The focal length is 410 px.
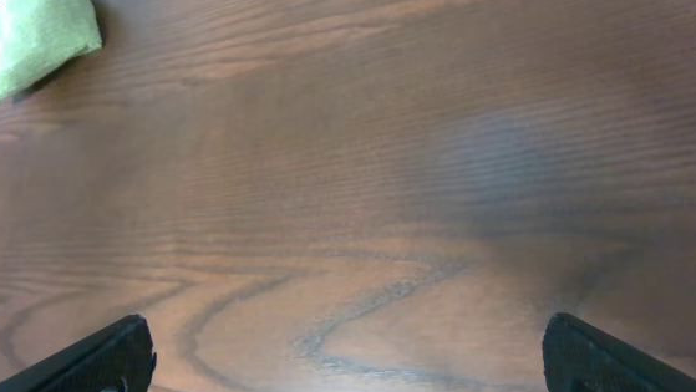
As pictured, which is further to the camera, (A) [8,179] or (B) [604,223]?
(A) [8,179]

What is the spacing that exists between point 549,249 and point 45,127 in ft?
1.66

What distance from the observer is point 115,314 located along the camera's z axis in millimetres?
313

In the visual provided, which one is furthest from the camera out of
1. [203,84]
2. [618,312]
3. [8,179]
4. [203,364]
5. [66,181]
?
[8,179]

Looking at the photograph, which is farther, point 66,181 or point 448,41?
point 66,181

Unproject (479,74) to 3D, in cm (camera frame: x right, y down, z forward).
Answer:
(8.6, -7.9, 26.4)

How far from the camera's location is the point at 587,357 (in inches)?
3.14

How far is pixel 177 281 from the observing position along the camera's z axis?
11.82 inches

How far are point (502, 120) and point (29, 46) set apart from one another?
1.662ft

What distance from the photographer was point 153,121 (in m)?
0.37

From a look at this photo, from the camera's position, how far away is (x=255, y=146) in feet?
1.03

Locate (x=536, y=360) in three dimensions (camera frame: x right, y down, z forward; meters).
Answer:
(0.094, 0.082, 0.200)

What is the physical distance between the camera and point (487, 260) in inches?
8.83

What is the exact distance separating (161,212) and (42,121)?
24.1 cm

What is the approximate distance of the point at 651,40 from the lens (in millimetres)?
231

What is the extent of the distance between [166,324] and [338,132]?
188 millimetres

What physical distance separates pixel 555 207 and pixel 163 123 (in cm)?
32.4

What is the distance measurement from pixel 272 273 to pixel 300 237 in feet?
0.10

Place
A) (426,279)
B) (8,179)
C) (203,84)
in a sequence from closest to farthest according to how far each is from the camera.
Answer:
(426,279)
(203,84)
(8,179)

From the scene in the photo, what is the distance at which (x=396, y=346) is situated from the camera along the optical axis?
0.23 m

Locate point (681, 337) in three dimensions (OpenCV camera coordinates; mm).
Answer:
(151, 64, 183)

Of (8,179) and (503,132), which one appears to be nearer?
(503,132)

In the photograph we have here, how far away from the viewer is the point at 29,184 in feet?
1.36
